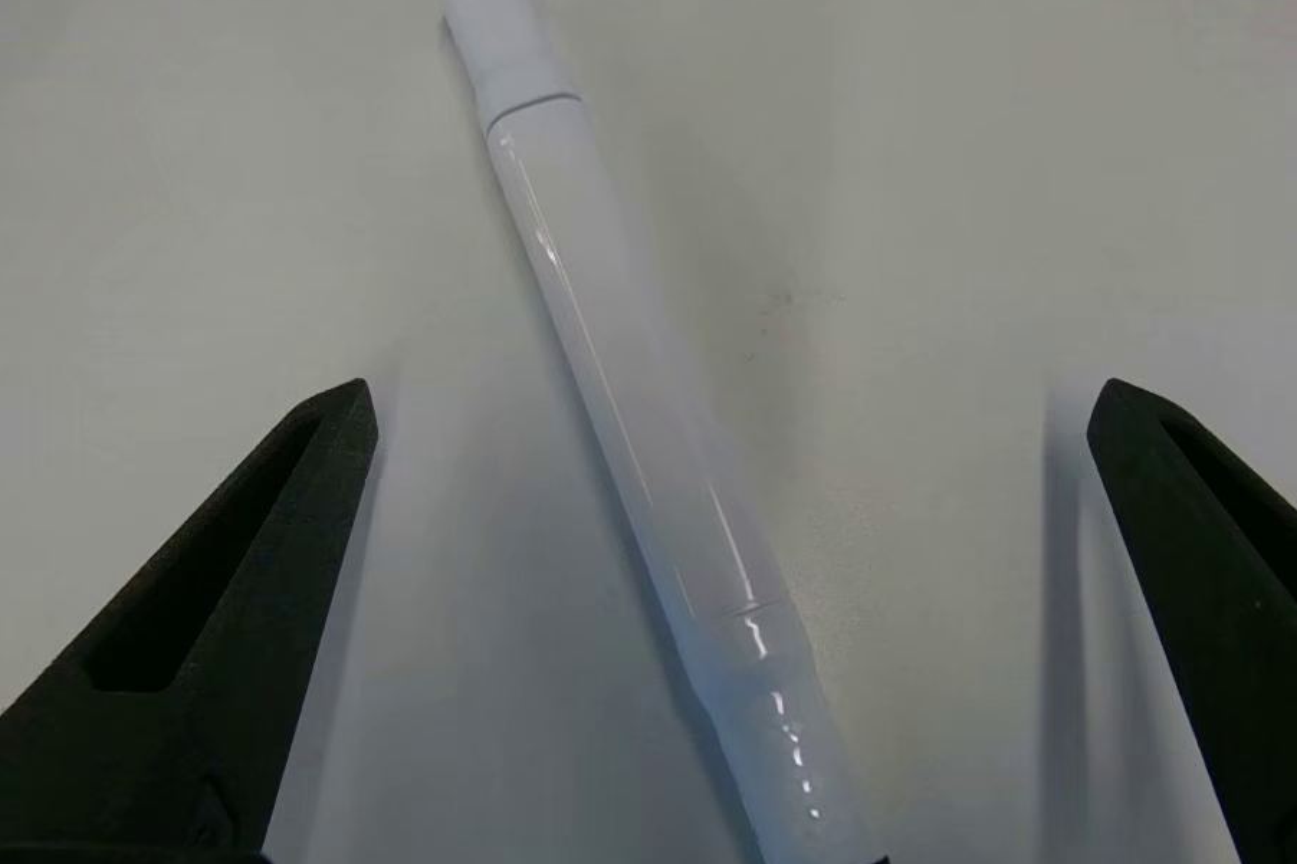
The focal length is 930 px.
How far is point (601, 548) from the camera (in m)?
0.139
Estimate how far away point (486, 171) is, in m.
0.162
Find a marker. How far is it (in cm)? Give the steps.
Location: (715, 575)
Endpoints: (603, 453), (710, 411)
Apparent size = √((710 - 603)² + (453 - 411)²) = 115 px
Physical size ≈ 1.6 cm
Depth = focal length · physical size / apparent size = 930 · 1.6 / 115 = 12.9 cm
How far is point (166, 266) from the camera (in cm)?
15.2
